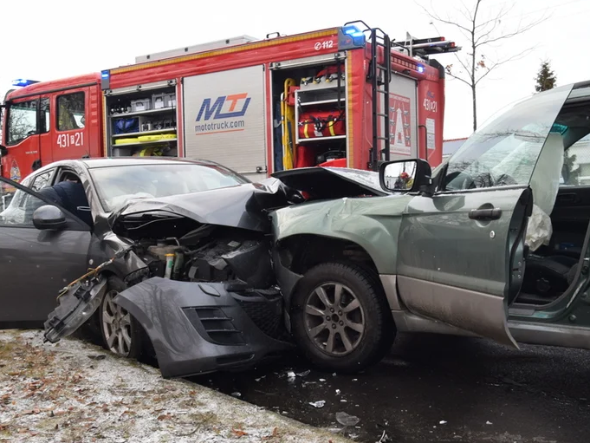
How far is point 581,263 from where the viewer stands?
355 centimetres

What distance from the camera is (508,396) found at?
3.85 metres

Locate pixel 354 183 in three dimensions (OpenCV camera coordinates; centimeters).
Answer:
(43, -27, 459)

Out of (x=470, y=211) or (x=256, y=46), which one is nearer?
(x=470, y=211)

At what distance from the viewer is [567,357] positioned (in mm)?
4724

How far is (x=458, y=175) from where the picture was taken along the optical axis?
398 centimetres

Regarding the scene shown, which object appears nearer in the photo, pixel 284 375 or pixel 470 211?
pixel 470 211

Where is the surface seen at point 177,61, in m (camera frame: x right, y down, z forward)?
(-1.97, -2.68, 10.85)

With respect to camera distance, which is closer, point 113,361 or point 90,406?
point 90,406

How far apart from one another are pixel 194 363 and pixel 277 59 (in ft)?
21.0

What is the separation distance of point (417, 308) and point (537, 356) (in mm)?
1481

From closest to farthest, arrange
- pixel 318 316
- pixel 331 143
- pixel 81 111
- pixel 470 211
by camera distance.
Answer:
pixel 470 211
pixel 318 316
pixel 331 143
pixel 81 111

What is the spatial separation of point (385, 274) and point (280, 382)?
1.04m

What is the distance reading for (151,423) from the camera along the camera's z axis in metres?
3.31

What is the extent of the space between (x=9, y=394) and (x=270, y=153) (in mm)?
6257

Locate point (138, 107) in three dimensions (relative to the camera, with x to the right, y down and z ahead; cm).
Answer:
(-279, -204, 1155)

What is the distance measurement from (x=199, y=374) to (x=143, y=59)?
839 centimetres

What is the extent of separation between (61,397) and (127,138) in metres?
8.44

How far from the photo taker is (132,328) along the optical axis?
15.1ft

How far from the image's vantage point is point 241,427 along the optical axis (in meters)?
3.20

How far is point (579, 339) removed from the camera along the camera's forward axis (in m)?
3.40

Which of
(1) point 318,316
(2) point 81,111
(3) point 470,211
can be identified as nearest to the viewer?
(3) point 470,211

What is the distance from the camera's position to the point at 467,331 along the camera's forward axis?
357cm
